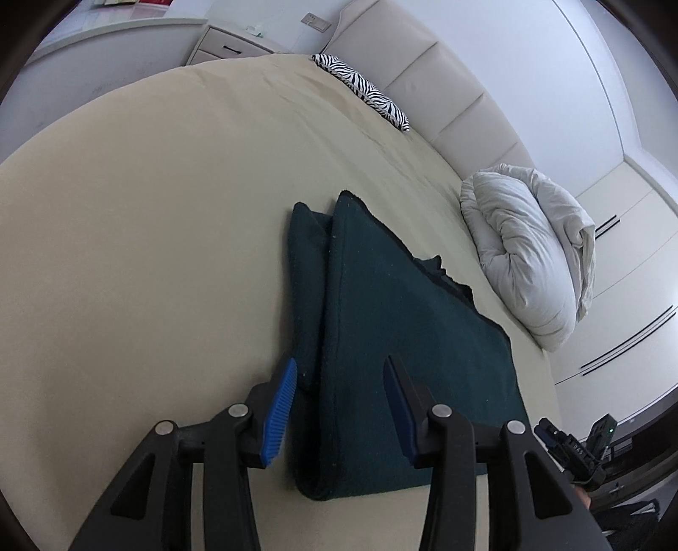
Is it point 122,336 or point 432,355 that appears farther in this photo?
point 432,355

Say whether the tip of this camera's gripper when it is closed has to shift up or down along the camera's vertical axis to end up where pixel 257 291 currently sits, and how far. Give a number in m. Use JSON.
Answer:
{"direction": "up", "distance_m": 0.036}

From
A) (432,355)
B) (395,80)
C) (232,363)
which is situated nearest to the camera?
(232,363)

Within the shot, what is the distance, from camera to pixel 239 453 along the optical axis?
0.061m

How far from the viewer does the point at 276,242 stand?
0.192 m

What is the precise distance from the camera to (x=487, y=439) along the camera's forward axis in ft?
0.215

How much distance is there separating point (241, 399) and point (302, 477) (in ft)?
0.177

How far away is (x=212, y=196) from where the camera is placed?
170 millimetres

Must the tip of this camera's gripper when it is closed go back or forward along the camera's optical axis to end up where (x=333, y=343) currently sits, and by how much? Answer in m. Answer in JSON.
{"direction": "forward", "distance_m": 0.032}

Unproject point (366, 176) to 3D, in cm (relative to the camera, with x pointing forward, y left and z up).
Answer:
(39.1, -4.5, 19.0)

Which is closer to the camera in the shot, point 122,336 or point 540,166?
point 122,336

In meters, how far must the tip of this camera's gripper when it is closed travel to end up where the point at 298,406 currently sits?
0.037

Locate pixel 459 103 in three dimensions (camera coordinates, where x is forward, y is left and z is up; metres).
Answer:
(1.185, -0.761, 1.201)

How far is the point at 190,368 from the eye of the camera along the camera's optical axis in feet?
0.364

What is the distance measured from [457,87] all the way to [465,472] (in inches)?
72.24

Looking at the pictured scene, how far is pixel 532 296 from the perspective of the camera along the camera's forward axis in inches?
22.02

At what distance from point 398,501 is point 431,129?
1796 millimetres

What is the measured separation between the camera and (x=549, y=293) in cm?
55.1

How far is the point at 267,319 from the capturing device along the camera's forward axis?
156 mm

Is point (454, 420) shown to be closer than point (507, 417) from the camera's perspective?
Yes

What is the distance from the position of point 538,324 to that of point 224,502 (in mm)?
889

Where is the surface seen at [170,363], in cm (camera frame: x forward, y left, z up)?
(10.5, 8.3, -3.4)

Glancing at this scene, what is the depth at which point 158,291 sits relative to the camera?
4.58 inches

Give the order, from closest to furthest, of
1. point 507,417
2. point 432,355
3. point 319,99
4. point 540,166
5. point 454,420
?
point 454,420, point 432,355, point 507,417, point 319,99, point 540,166

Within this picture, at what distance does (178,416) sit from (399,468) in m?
0.146

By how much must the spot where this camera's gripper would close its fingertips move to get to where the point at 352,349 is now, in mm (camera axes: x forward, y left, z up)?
(44, -9, -3)
